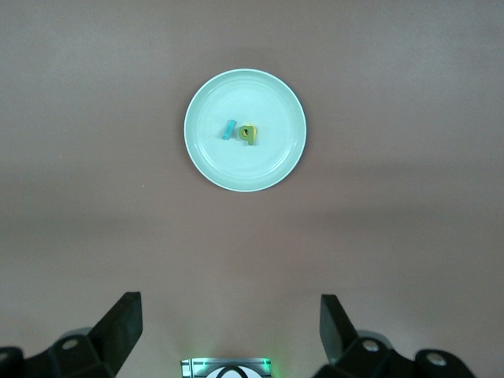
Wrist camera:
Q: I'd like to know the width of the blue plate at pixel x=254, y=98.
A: 8 in
